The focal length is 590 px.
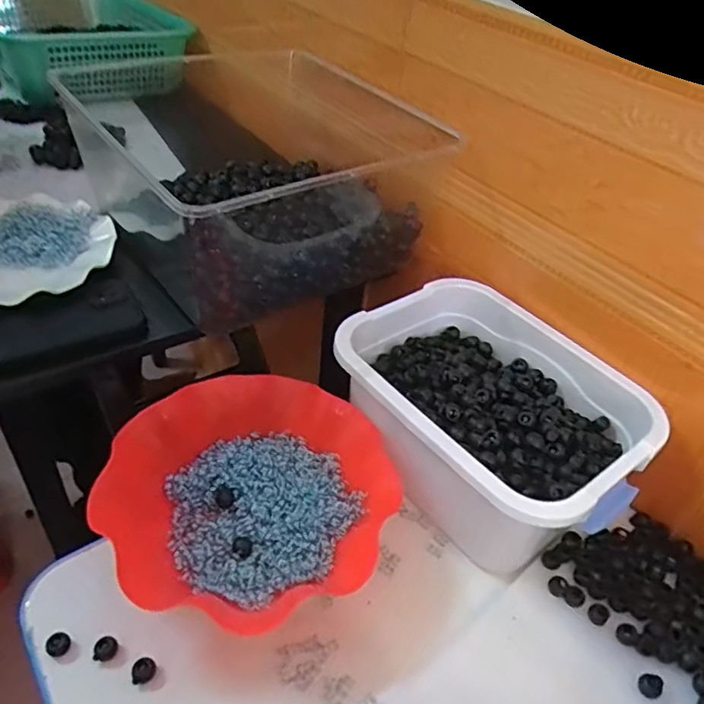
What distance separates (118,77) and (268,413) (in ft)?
1.916

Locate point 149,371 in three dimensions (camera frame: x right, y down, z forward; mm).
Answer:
(-501, 48, 1465)

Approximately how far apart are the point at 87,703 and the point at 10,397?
23.9 centimetres

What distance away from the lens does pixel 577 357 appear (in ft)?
1.787

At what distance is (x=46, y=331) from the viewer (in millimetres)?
508

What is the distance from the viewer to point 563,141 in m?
0.492

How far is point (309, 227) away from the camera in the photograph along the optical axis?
572mm

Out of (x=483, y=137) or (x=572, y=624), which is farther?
(x=483, y=137)

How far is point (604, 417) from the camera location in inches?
20.65

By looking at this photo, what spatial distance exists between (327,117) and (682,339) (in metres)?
0.488

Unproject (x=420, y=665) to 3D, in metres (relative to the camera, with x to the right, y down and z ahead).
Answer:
(0.050, 0.228, 0.432)

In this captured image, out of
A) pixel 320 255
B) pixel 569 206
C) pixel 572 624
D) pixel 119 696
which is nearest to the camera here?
pixel 119 696

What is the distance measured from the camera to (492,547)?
0.472 meters

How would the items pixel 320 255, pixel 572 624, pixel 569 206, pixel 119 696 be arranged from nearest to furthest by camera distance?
1. pixel 119 696
2. pixel 572 624
3. pixel 569 206
4. pixel 320 255

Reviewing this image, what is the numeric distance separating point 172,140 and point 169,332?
0.409 meters

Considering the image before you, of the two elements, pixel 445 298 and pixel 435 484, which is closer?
pixel 435 484

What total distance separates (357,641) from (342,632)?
0.043ft

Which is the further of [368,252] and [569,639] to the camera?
[368,252]

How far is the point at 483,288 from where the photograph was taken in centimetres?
58.3

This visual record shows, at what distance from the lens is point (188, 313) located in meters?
0.523

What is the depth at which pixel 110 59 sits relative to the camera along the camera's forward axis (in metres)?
0.846

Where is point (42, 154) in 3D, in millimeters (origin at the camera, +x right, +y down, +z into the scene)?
(-384, -245, 735)

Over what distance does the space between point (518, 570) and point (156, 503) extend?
303 millimetres
